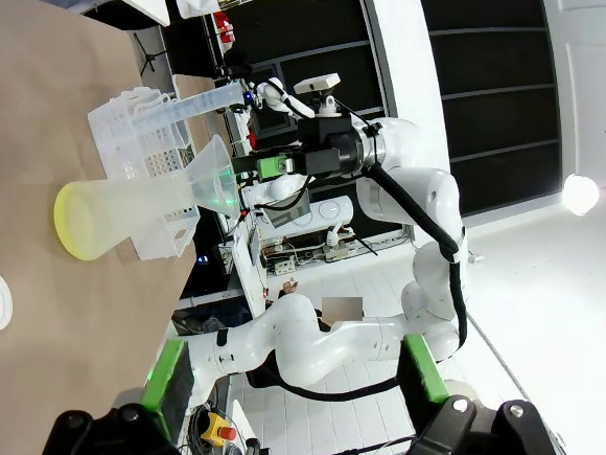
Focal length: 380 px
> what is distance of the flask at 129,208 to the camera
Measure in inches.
Approximately 16.2 inches
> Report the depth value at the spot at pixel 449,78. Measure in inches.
Approximately 166.7 inches
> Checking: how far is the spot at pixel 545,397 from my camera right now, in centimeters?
Approximately 229.7 centimeters
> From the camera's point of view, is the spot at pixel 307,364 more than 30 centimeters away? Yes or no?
Yes
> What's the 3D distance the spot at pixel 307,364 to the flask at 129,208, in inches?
Approximately 20.2 inches
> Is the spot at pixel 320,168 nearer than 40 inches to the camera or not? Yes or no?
Yes
